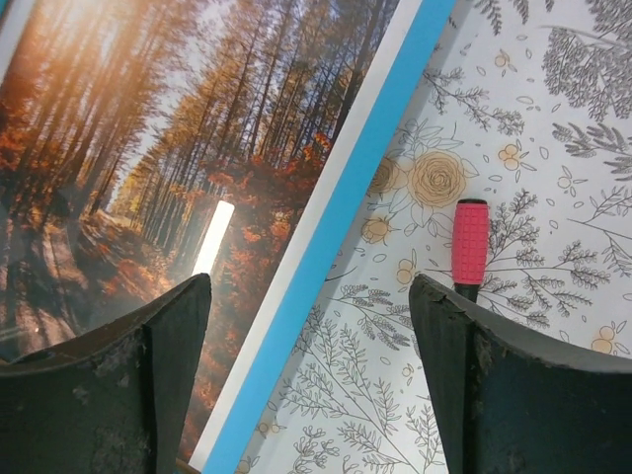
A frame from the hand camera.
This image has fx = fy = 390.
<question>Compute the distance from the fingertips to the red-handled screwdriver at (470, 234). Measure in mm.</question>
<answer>Approx. 143 mm.</answer>
